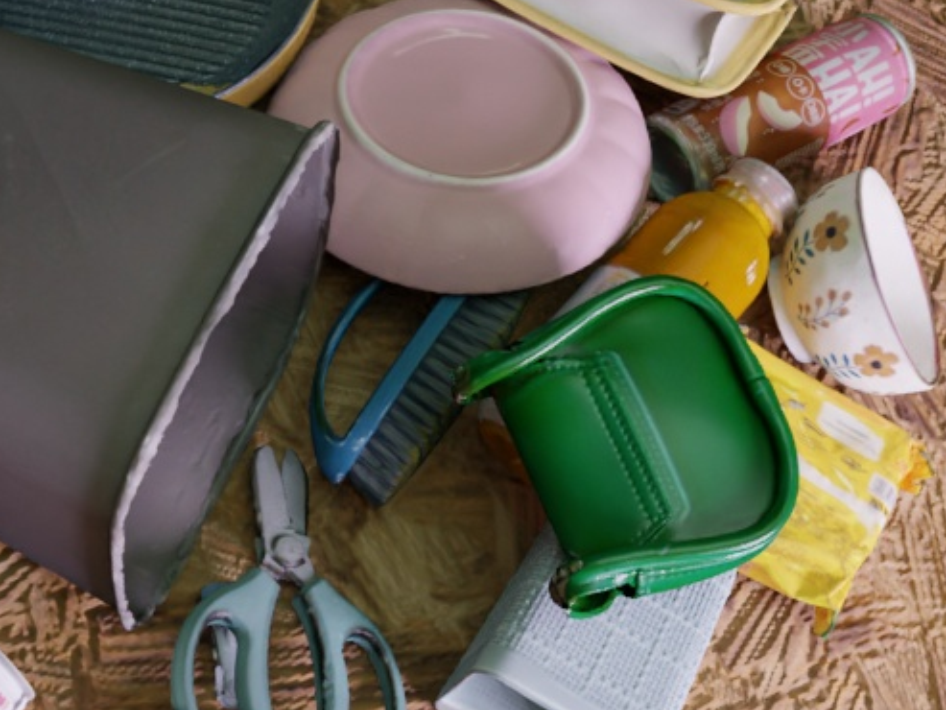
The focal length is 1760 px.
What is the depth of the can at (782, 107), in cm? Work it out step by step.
Edge pixels: (649, 179), (913, 54)
Physical size parallel to the image plane ≈ 15.2 cm
Apparent size = √((913 − 649)² + (179 − 54)²) = 292 px
Distance = focal length × physical size ÷ apparent size = 1760 × 15.2 ÷ 292 = 91.6 cm
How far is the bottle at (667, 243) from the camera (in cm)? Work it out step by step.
Edge pixels: (479, 407), (796, 205)
Physical size parallel to the image plane ≈ 18.0 cm
Apparent size = √((796 − 479)² + (407 − 205)²) = 376 px
Distance = focal length × physical size ÷ apparent size = 1760 × 18.0 ÷ 376 = 84.3 cm
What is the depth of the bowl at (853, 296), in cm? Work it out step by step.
Edge pixels: (863, 168), (863, 393)
Physical size parallel to the image plane ≈ 11.2 cm
Apparent size = 393 − 168 = 225 px
Distance = focal length × physical size ÷ apparent size = 1760 × 11.2 ÷ 225 = 87.6 cm
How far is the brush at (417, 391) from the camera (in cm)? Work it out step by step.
Edge pixels: (516, 292), (376, 503)
Physical size parallel to the image plane ≈ 12.0 cm
Apparent size = √((516 − 376)² + (503 − 292)²) = 253 px
Distance = focal length × physical size ÷ apparent size = 1760 × 12.0 ÷ 253 = 83.5 cm
